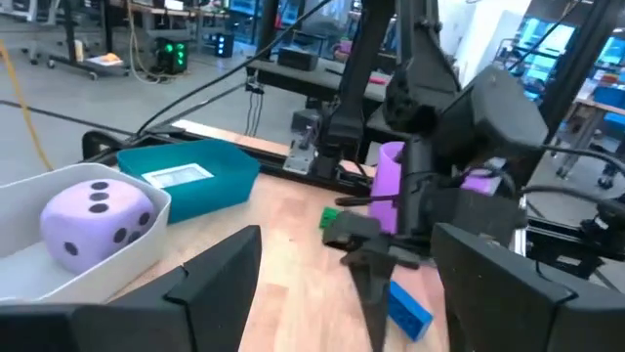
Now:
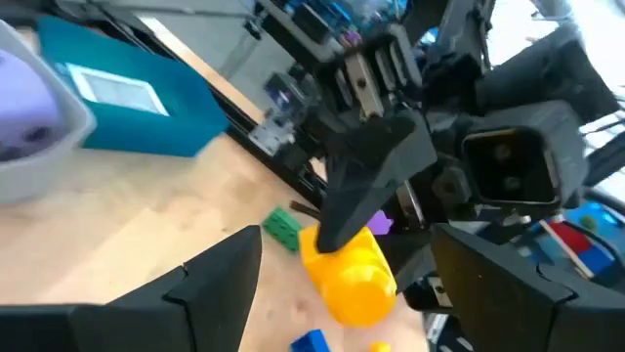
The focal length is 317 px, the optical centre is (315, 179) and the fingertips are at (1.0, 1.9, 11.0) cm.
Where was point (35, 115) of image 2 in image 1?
[139, 207]
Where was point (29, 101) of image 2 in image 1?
[133, 199]
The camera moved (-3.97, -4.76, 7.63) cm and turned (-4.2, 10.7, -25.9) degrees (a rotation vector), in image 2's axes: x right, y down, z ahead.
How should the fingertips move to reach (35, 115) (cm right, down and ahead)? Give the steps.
In image 1: (139, 207)
Lens distortion: small
With the camera's turn undone = (139, 207) rotated by (4.2, -10.7, 25.9) degrees = (64, 81)
Disparity in y = 81 − 115 = -34 px
Pixels from centre = 81 − 179 = -98 px
Depth = (focal length × move down − pixels from centre × move ahead) ÷ disparity = (317 × (-4.76) − (-98) × 7.63) ÷ (-34) = (-1508.92 − (-747.74)) ÷ (-34) = -761.18 ÷ (-34) = 22.4 cm
Right of the camera ≈ -20.0 cm
Down from the camera ≈ -4.5 cm
From the fingertips = (right, down, depth) − fingertips = (-20.0, -4.5, 22.4) − (1.0, 1.9, 11.0) = (-21.0, -6.4, 11.4) cm
Would the fingertips close on that exact spot? no
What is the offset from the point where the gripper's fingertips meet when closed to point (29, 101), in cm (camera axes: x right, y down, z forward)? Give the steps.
In image 1: (133, 199)
Lens distortion: small
With the camera's turn undone = (133, 199) rotated by (4.2, -10.7, 25.9) degrees = (61, 70)
Disparity in x = 61 − 29 = 32 px
Pixels from centre = 61 − 315 = -254 px
Depth = (focal length × move right − pixels from centre × move ahead) ÷ disparity = (317 × (-3.97) − (-254) × 7.63) ÷ 32 = (-1258.49 − (-1938.02)) ÷ 32 = 679.53 ÷ 32 = 21.2 cm
Right of the camera ≈ -19.3 cm
Down from the camera ≈ -5.3 cm
From the fingertips = (right, down, depth) − fingertips = (-19.3, -5.3, 21.2) − (1.0, 1.9, 11.0) = (-20.3, -7.2, 10.2) cm
Would the fingertips close on that exact spot? no
